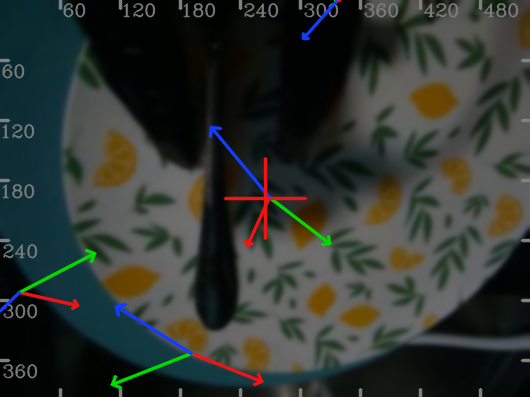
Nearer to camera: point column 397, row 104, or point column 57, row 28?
point column 57, row 28

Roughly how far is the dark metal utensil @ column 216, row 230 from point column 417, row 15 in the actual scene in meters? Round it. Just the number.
0.09

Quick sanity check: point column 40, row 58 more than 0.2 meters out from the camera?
no

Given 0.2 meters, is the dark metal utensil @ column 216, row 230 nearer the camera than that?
yes

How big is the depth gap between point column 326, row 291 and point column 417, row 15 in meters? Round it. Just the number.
0.04

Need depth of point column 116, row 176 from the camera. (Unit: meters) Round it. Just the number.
0.10

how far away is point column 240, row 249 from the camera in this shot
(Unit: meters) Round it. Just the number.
0.12

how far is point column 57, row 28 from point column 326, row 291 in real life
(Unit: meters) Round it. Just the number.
0.13

